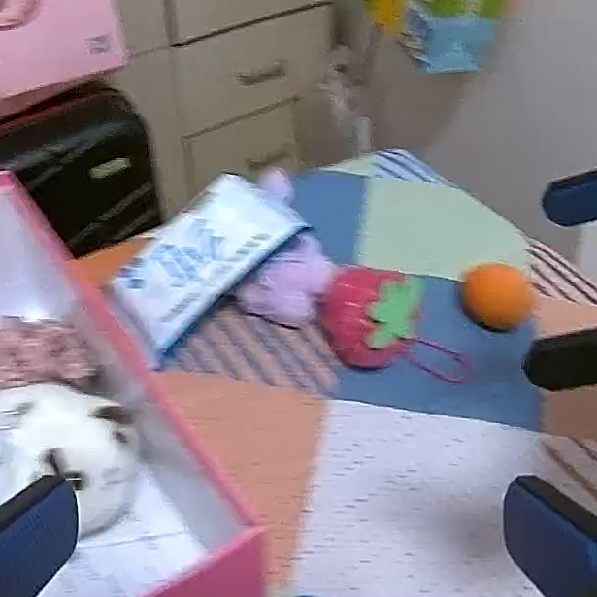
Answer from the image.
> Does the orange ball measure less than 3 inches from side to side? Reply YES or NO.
YES
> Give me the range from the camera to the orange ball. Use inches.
17.2 inches
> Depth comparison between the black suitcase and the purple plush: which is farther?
The black suitcase
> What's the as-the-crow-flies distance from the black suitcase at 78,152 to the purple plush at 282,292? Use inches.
23.3 inches
